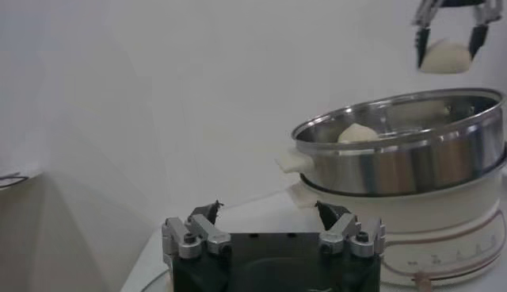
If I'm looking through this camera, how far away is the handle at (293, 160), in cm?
36.5cm
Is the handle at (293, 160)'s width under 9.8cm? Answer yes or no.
yes
